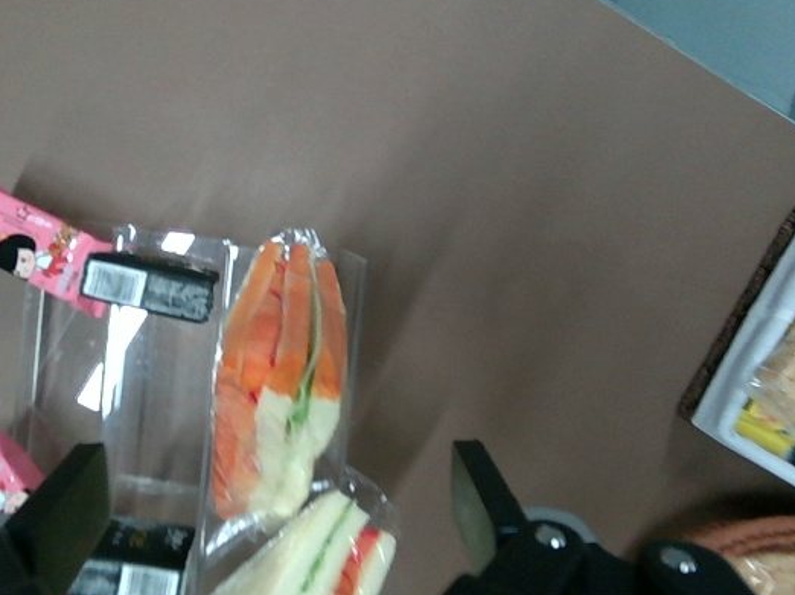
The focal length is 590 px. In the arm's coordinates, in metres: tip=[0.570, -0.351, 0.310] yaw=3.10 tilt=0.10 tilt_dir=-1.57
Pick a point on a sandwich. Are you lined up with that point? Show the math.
Sandwich: pixel (287, 384)
Going straight down, the gripper lands at: (297, 386)
Error right in the picture ≈ -0.004 m
Error up in the picture ≈ 0.000 m
Picture right, in the arm's axes = (cos(yaw), sin(yaw)) = (cos(3.10), sin(3.10)) = (-0.999, 0.042)
Picture up, in the arm's axes = (-sin(yaw), cos(yaw)) = (-0.042, -0.999)
Move = error right × picture right + error up × picture up = -0.004 × (-0.999, 0.042) + 0.000 × (-0.042, -0.999) = (0.004, 0.000) m
Goal = tip + move = (0.570, -0.351) + (0.004, 0.000) = (0.574, -0.351) m
Distance to move = √(0.004² + 0.000²) = 0.004 m
Lined up (within 0.02 m)? 0.004 < 0.02, so yes
